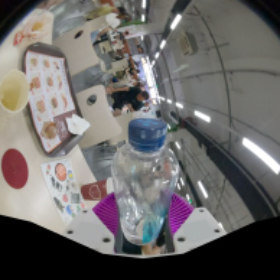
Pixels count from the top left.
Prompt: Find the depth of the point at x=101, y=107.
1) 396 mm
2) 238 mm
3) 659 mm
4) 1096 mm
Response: 3

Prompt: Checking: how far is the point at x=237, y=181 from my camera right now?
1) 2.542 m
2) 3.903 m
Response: 1

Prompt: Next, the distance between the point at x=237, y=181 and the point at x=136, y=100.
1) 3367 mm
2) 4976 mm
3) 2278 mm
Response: 1

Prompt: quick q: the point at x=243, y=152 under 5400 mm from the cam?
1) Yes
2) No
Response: 1

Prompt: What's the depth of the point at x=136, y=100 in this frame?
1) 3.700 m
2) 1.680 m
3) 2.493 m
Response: 3

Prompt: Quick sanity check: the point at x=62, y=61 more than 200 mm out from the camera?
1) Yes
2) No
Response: 1

